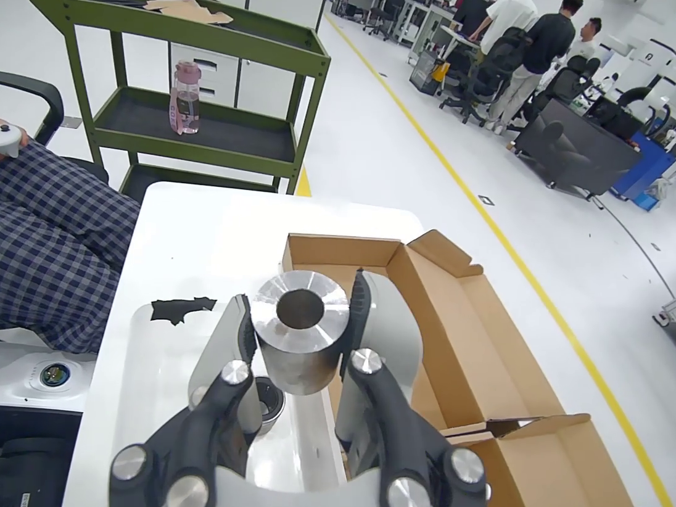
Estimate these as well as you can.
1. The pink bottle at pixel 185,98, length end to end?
22.1 cm.
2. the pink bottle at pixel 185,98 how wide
9.3 cm.
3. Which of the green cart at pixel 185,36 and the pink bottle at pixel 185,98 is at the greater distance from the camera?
The pink bottle.
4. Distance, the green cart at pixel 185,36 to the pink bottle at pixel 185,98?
31.7 cm.
